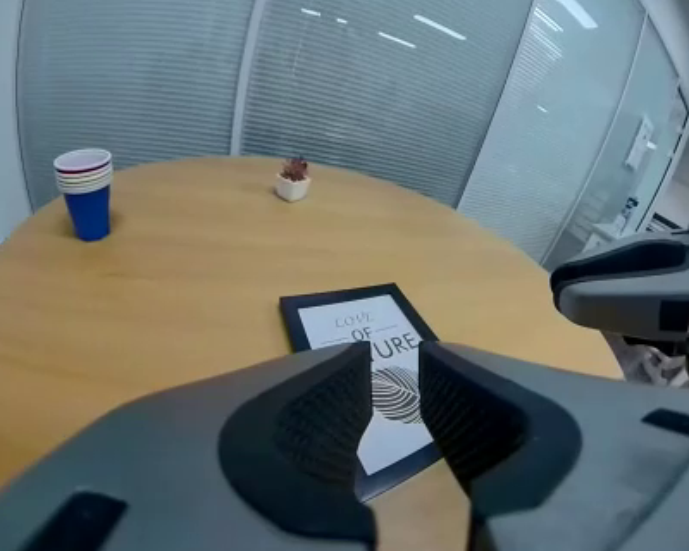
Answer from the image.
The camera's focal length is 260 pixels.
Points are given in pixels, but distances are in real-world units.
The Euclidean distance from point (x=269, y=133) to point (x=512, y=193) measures 136 cm.
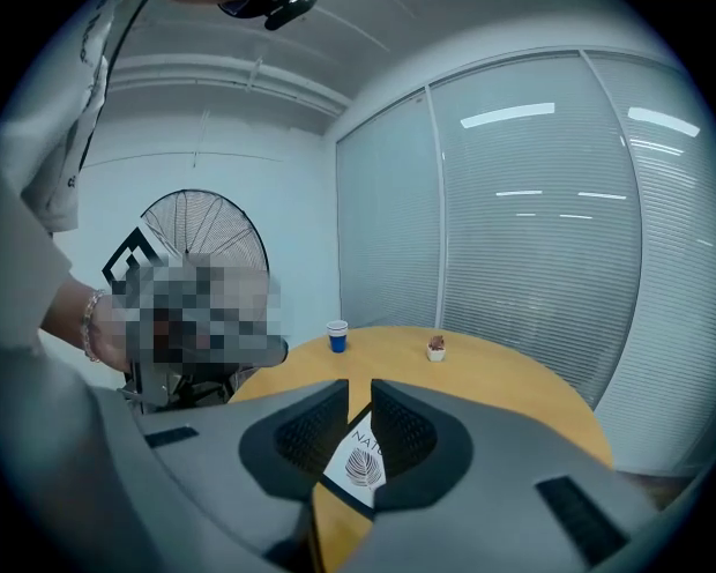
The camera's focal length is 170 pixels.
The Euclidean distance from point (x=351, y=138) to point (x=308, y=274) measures 148 cm.
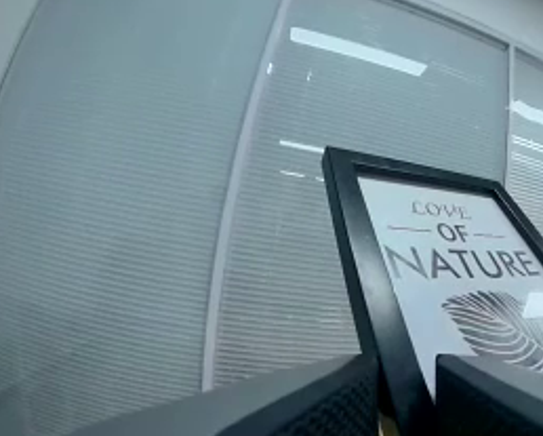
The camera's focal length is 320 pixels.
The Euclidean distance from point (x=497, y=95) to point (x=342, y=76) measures 77 cm.
